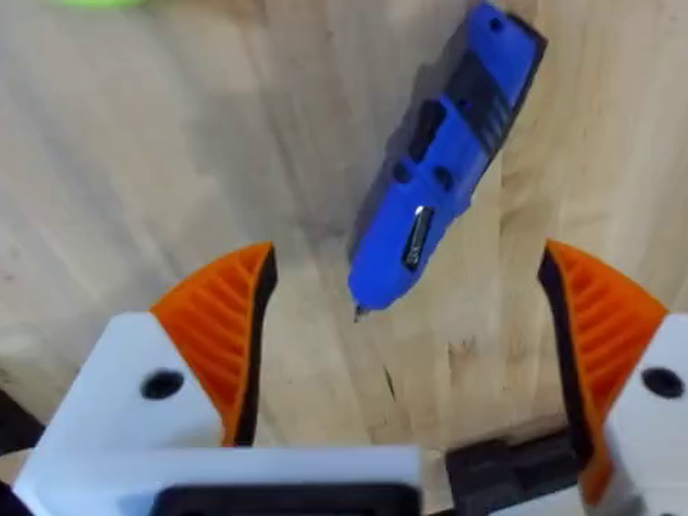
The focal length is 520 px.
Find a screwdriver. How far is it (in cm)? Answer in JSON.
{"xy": [446, 158], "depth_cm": 29.2}
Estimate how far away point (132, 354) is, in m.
0.148
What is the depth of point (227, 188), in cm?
31.4
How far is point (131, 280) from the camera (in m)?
0.343
